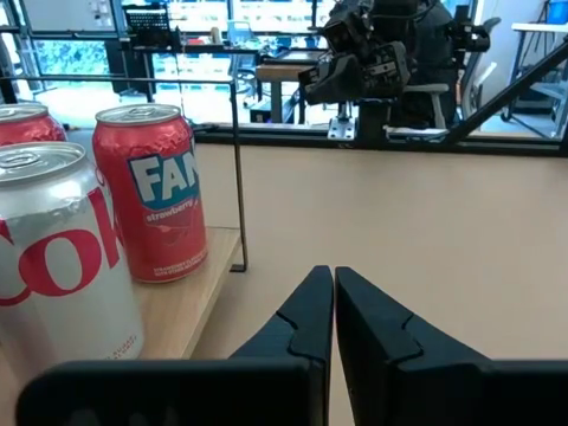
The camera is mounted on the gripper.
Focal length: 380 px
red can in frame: Yes
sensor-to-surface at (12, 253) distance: 15.6 cm
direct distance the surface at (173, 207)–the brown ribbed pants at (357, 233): Not found
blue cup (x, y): Not in this picture
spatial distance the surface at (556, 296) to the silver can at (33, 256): 40.9 cm
